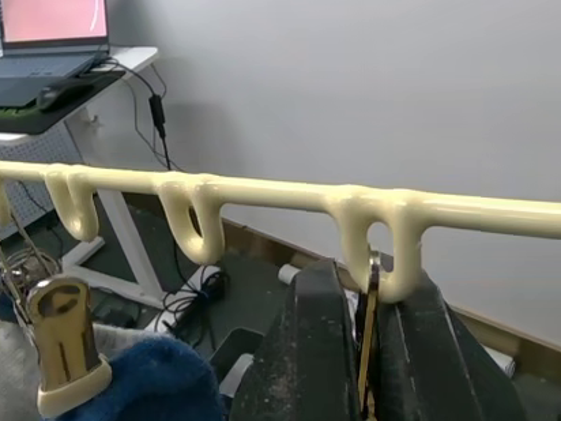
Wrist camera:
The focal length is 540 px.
Does the surface at (413, 271) sit beyond the 6 centimetres mark from the camera? True or false? True.
Does the surface at (297, 255) sit beyond the 100 centimetres mark from the camera? True or false? True.
Does the surface at (338, 217) sit beyond the 6 centimetres mark from the camera? True or false? True.
Does the surface at (529, 364) sit beyond the 57 centimetres mark from the camera? True or false? True.
Does the surface at (456, 206) sit beyond the 20 centimetres mark from the camera? True or false? False.
Does the surface at (101, 86) sit beyond the 40 centimetres mark from the camera? True or false? True.
